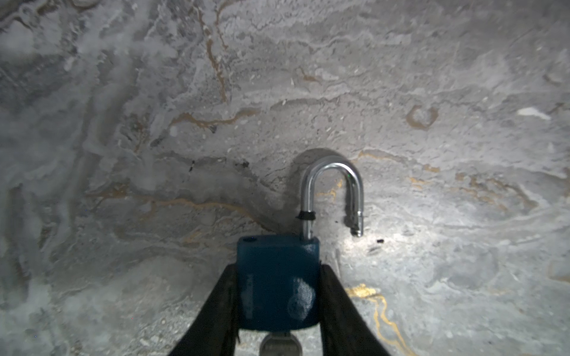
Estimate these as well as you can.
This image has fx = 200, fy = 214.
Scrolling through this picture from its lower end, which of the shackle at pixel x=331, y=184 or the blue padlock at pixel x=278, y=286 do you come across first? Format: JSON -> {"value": "the blue padlock"}
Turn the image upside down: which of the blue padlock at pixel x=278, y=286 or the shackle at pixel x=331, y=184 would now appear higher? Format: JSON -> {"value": "the blue padlock"}
